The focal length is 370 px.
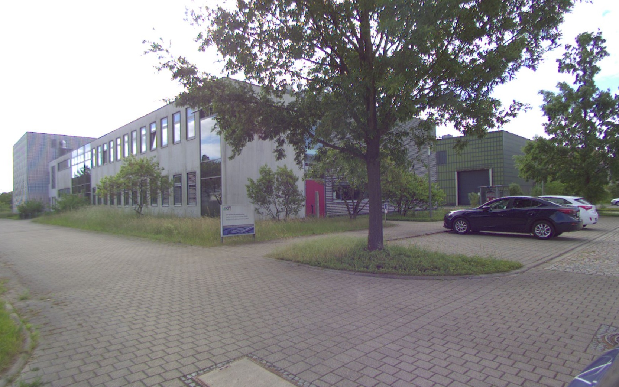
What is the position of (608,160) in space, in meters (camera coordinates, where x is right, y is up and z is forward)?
(20.81, 2.22, 26.98)

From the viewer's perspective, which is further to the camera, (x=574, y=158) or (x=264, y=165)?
(x=574, y=158)

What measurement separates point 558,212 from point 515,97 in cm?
505

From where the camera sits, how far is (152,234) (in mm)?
14693

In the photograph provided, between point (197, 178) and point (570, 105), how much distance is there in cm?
2751

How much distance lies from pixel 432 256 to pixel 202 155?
16966mm

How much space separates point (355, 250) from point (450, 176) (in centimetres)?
5300

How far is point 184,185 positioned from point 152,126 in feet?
23.1

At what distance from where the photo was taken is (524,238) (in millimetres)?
12732

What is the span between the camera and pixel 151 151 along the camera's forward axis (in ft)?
87.4

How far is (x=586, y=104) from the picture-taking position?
27823 mm

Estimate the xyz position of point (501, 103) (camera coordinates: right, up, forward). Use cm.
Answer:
(517, 233, 1026)

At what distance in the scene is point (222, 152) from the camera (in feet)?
65.5

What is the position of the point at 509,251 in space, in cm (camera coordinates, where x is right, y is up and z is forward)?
(504, -141, 962)

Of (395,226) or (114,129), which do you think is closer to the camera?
(395,226)

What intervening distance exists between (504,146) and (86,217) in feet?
167

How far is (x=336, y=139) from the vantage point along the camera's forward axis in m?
9.25

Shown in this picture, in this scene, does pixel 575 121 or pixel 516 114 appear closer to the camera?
pixel 516 114

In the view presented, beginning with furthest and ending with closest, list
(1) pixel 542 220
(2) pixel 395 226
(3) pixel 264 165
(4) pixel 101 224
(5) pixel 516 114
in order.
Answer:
(4) pixel 101 224
(3) pixel 264 165
(2) pixel 395 226
(1) pixel 542 220
(5) pixel 516 114

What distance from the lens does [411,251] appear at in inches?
324

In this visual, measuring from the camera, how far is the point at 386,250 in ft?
27.5

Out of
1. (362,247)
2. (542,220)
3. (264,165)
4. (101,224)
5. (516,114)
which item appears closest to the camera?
(362,247)

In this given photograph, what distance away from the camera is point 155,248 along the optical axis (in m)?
10.8
